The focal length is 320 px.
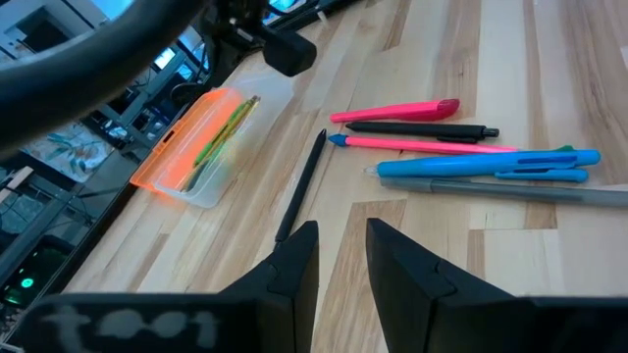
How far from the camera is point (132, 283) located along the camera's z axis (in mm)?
381

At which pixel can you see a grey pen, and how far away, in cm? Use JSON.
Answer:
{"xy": [510, 192], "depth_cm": 18.7}

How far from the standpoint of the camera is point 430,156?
0.801 ft

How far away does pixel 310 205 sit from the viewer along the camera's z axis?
287 millimetres

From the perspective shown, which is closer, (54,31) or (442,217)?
(442,217)

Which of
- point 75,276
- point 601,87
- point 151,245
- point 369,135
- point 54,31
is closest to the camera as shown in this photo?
point 601,87

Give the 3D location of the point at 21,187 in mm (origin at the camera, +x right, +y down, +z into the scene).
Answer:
(-2290, 62, 2439)

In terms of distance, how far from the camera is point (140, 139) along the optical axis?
327.1 centimetres

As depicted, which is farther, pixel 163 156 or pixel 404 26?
pixel 163 156

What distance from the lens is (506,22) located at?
292 millimetres

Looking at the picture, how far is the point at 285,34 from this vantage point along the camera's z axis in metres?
0.323

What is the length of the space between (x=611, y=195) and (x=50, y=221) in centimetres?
332.5

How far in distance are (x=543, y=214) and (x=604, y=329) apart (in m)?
0.165

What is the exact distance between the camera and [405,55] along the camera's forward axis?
35.6 cm

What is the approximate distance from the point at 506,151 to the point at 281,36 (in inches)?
9.00

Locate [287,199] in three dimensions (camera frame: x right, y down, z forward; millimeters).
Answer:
(-28, 19, 312)

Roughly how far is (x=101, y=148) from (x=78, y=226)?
1152mm

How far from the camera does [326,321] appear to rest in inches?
8.15
